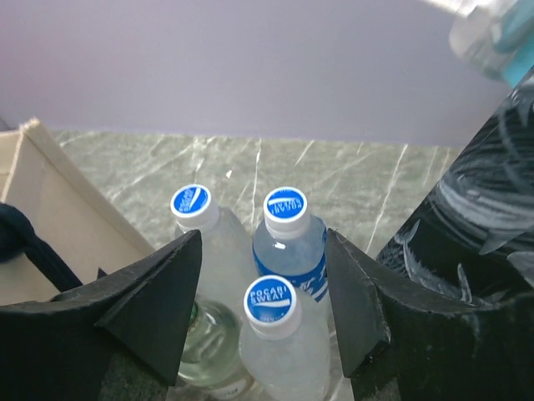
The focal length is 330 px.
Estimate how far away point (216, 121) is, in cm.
57.9
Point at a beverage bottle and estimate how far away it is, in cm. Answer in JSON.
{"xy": [289, 237], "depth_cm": 22.3}
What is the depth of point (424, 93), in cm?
45.8
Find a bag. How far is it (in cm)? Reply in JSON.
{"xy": [71, 216], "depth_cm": 23.2}
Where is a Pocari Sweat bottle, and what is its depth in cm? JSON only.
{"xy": [284, 342], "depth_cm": 19.0}
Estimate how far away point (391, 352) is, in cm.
6.5
